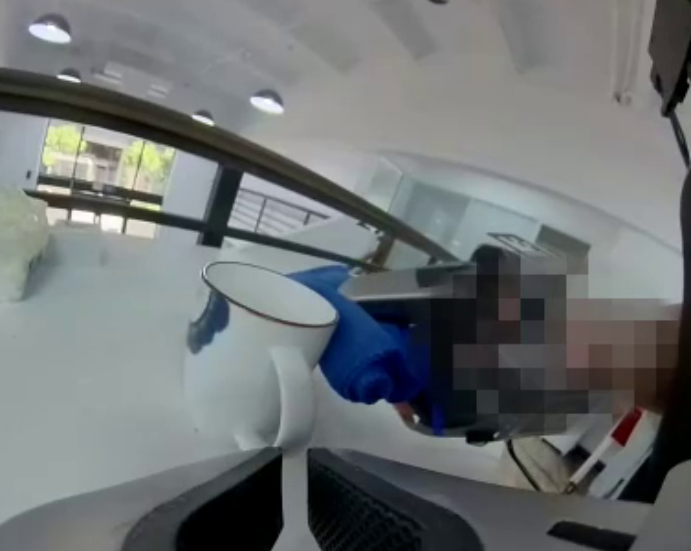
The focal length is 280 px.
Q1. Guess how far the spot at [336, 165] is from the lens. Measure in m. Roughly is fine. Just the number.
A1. 4.9

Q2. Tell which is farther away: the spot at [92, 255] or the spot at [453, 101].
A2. spot at [453, 101]

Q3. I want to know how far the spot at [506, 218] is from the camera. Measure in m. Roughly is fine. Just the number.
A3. 4.8

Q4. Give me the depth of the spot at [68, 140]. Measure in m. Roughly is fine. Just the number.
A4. 3.6

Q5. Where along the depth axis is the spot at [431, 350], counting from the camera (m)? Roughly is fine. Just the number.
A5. 0.2

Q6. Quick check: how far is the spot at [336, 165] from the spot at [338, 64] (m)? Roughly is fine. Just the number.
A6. 1.8

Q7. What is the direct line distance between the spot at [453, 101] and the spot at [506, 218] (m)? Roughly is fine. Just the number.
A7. 2.3

